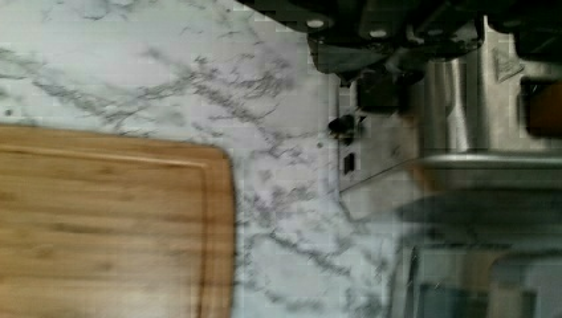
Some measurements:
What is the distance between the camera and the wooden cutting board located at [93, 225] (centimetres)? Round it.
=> Approx. 35 cm.
